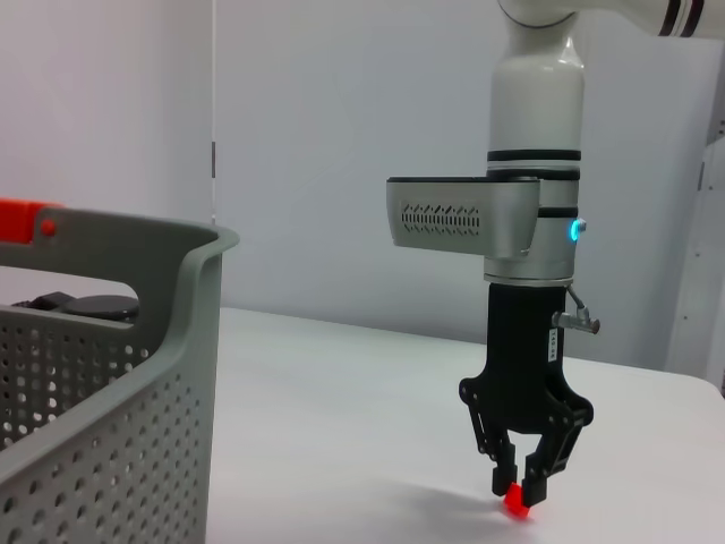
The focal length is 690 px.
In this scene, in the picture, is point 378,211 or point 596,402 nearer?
point 596,402

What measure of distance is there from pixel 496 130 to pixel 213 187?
516 mm

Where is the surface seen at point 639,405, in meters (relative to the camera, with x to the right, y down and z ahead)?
(0.266, 0.121, 0.651)

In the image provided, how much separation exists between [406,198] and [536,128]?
0.082m

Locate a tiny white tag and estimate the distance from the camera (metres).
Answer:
(552,346), 0.398 metres

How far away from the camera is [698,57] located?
0.752 m

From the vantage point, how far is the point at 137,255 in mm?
366

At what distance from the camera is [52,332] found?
0.397m

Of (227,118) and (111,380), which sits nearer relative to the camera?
(111,380)

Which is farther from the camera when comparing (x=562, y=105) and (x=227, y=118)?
(x=227, y=118)

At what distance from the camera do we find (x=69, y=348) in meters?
0.393

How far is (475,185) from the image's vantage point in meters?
0.376

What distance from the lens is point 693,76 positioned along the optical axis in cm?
75.7

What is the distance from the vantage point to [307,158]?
0.818 meters

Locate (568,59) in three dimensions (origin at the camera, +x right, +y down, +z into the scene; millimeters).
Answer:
(118, -121, 387)

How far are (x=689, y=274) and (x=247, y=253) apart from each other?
52.7 centimetres

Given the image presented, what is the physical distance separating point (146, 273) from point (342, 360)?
14.42 inches

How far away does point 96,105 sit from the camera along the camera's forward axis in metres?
0.624
